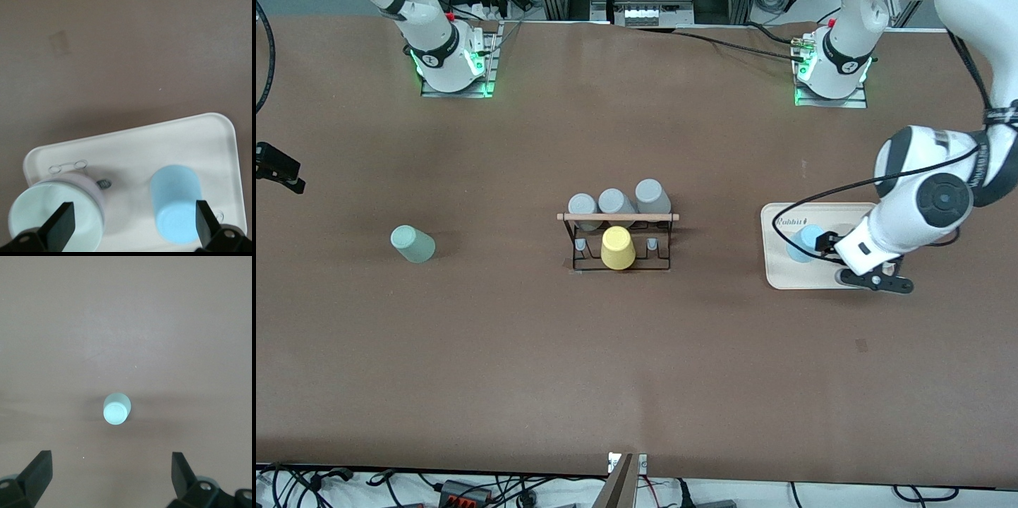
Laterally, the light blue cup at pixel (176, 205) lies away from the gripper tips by four centimetres right.
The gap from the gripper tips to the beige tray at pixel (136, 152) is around thirteen centimetres.
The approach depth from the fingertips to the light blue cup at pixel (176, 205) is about five centimetres.
